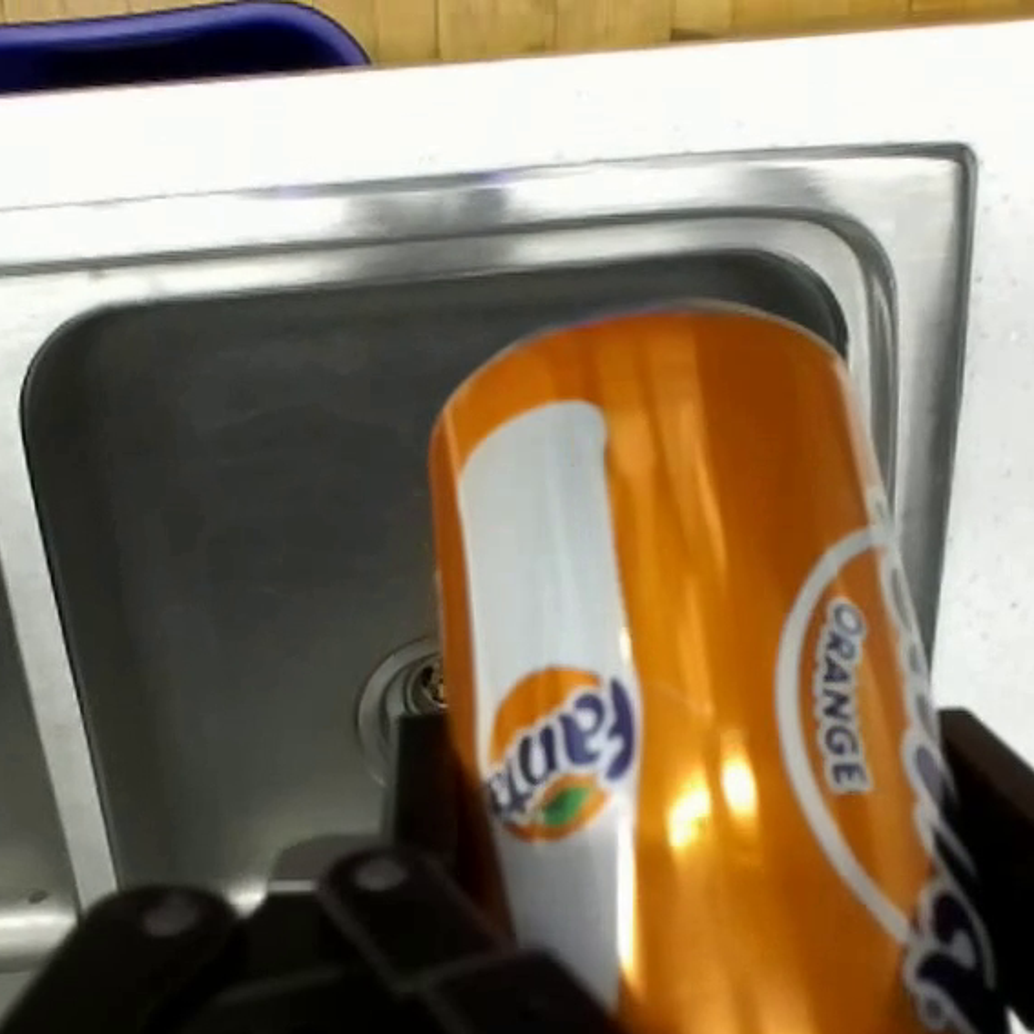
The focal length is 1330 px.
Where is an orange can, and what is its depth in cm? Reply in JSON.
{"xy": [692, 723], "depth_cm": 13.4}
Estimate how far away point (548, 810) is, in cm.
13.9
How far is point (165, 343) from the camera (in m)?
0.67
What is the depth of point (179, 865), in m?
0.79
